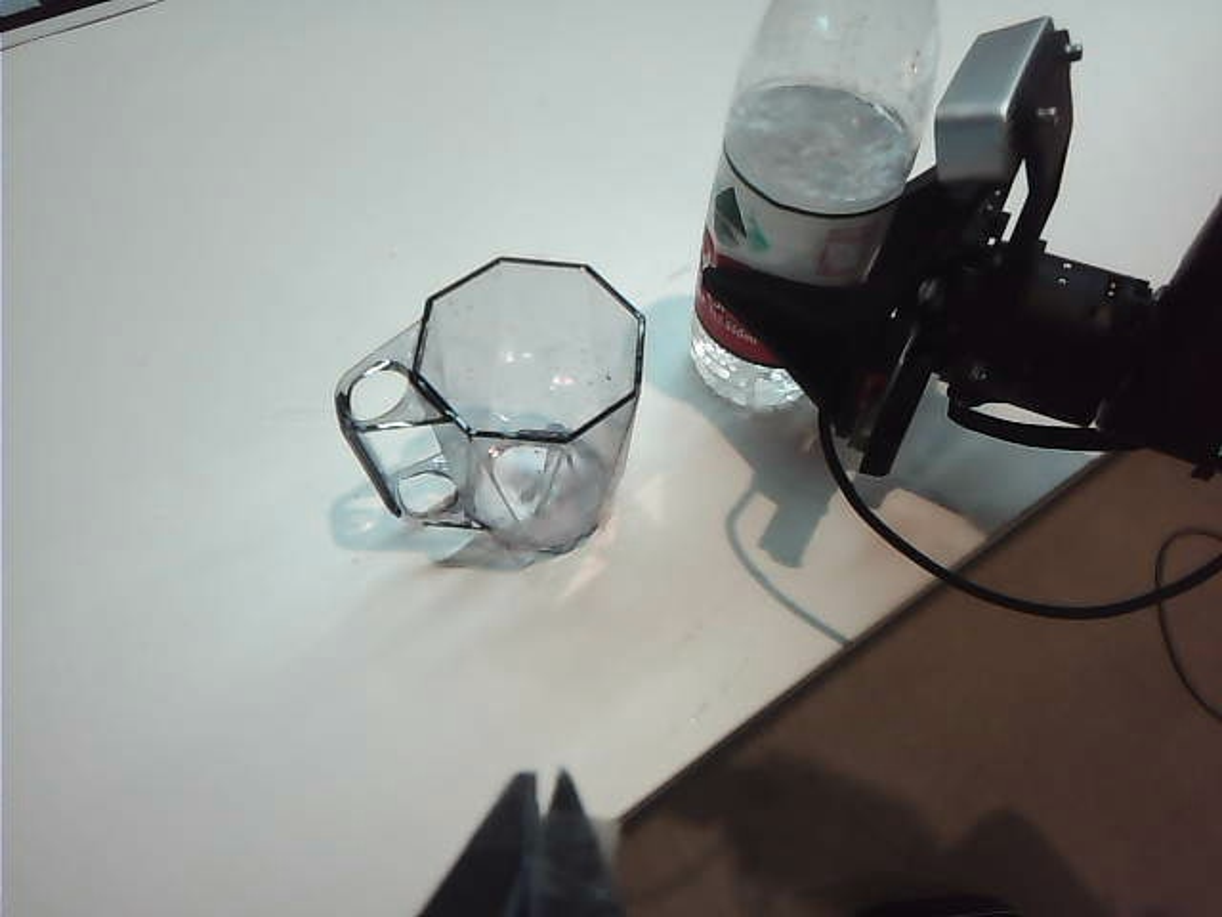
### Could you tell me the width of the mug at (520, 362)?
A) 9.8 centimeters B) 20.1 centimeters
A

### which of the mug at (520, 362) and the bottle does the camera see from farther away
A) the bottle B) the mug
B

